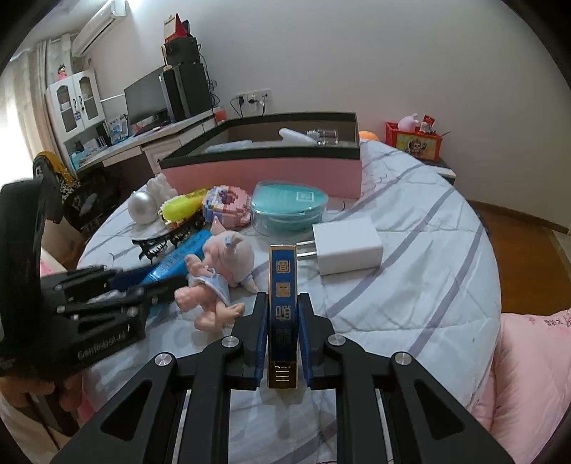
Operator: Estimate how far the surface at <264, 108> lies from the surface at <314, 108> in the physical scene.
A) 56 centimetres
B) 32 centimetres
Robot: B) 32 centimetres
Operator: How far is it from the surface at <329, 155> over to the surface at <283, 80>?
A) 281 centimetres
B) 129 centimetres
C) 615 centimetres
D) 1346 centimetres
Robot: B) 129 centimetres
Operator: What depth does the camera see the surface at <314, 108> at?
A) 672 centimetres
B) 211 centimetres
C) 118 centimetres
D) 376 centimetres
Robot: C) 118 centimetres
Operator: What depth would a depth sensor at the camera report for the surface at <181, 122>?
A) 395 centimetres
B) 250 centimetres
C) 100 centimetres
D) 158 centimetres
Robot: C) 100 centimetres
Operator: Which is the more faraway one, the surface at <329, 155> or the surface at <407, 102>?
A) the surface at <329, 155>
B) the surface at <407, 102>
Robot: B) the surface at <407, 102>
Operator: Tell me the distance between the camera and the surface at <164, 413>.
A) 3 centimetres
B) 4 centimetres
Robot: B) 4 centimetres
